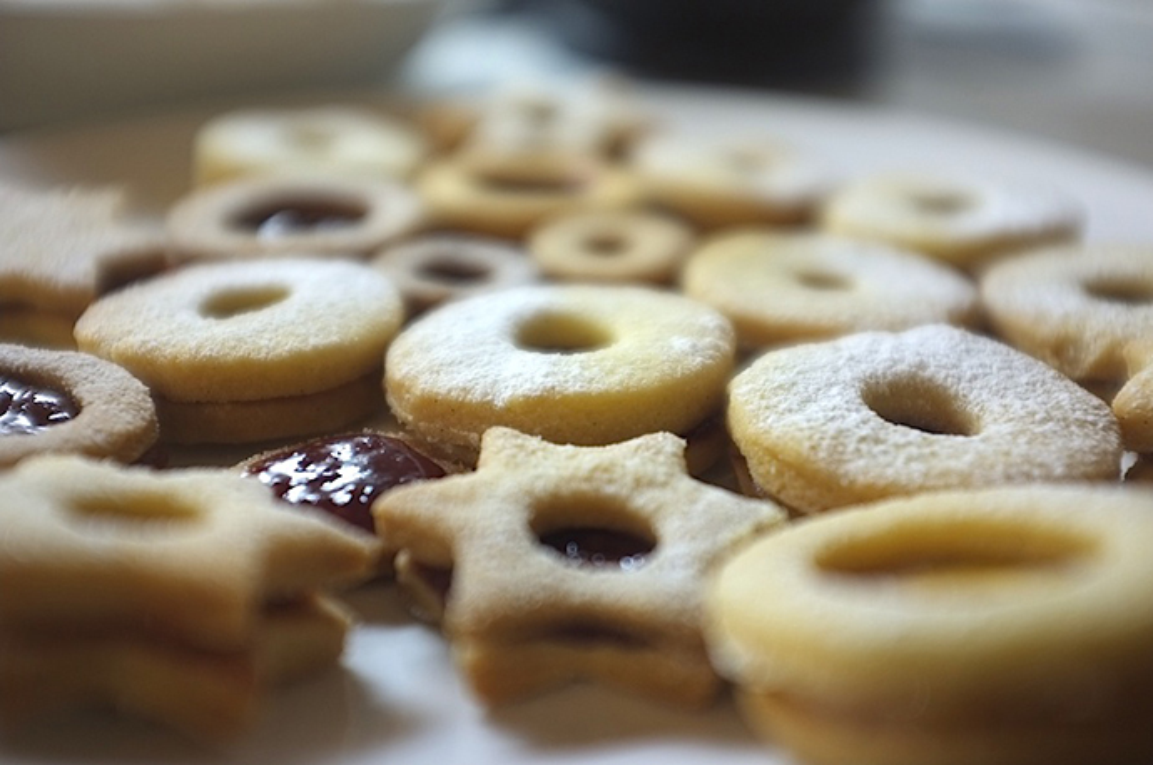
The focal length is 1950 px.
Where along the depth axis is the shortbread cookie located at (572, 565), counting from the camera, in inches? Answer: 9.0 inches from the camera.
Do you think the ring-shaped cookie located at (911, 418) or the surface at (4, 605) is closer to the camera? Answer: Pretty sure it's the surface at (4, 605).
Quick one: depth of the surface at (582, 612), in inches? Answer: I'd estimate 8.7 inches.
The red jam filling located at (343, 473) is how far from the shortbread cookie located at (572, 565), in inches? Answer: Just about 1.6 inches.
